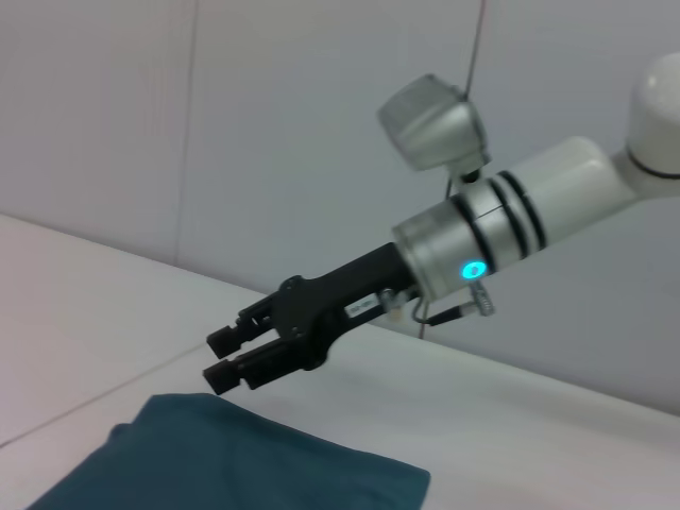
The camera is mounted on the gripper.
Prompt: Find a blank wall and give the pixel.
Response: [265, 128]

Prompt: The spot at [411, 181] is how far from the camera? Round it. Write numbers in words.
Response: eighty-three centimetres

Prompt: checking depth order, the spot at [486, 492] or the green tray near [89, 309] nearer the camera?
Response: not in this picture

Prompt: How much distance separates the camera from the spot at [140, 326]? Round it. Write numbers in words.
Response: seventy-three centimetres

